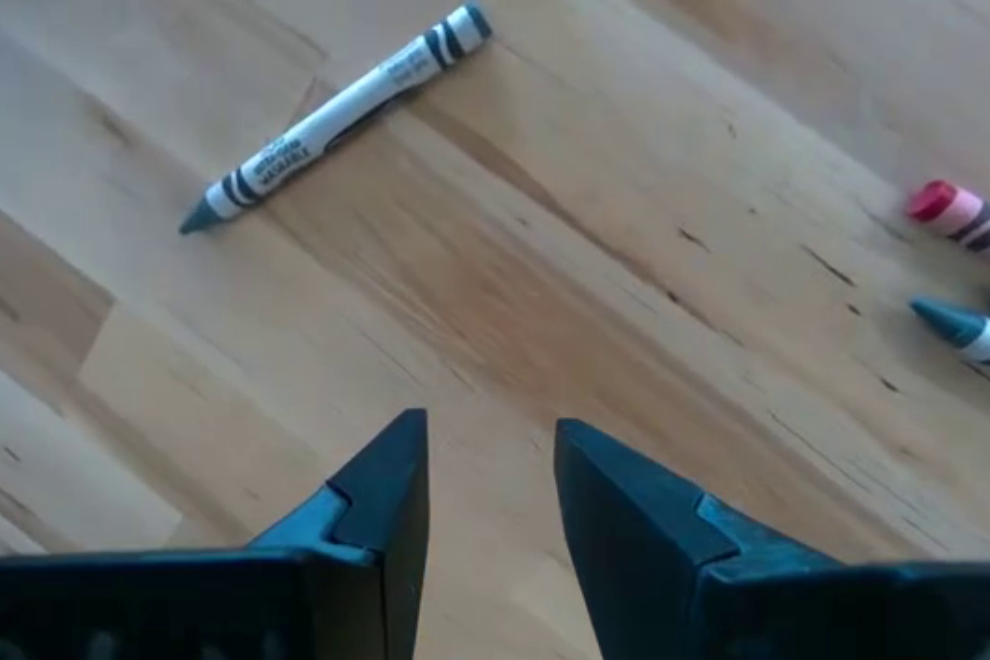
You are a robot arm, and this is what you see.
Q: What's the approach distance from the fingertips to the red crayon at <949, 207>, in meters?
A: ~0.026 meters.
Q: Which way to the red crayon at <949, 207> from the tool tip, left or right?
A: Right.
